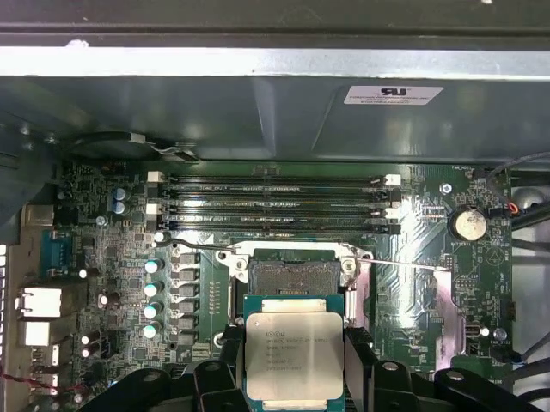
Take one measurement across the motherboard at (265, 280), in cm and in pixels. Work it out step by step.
Physical size ≈ 28.4 cm
Endpoints: (86, 286), (510, 273)
Size in the image = √((510 − 86)² + (286 − 273)²) = 424 px
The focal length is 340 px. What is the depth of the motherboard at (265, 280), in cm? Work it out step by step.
Depth = focal length × physical size ÷ size in the image = 340 × 28.4 ÷ 424 = 22.8 cm
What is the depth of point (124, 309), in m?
0.227
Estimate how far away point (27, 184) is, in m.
0.173
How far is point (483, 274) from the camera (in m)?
0.223
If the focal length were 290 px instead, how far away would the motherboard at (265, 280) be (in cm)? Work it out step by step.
Depth = focal length × physical size ÷ size in the image = 290 × 28.4 ÷ 424 = 19.4 cm
